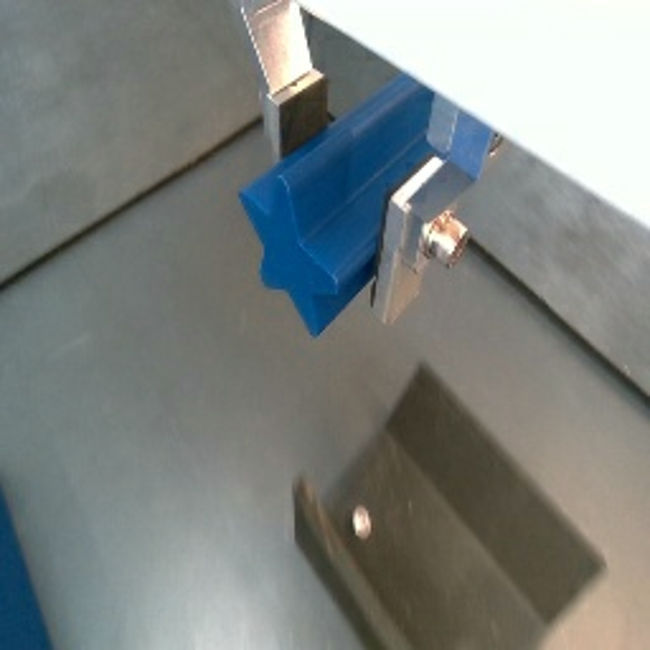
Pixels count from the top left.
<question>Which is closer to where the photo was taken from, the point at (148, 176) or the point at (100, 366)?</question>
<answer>The point at (100, 366) is nearer.</answer>
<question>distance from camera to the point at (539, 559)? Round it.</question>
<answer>Around 8 in.</answer>
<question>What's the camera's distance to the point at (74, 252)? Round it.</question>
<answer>I'd estimate 13 in.</answer>
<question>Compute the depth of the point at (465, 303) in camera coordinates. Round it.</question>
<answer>12 in.</answer>
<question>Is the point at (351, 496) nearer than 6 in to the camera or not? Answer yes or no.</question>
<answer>No.</answer>
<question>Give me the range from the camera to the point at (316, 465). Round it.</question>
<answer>Somewhere near 10 in.</answer>
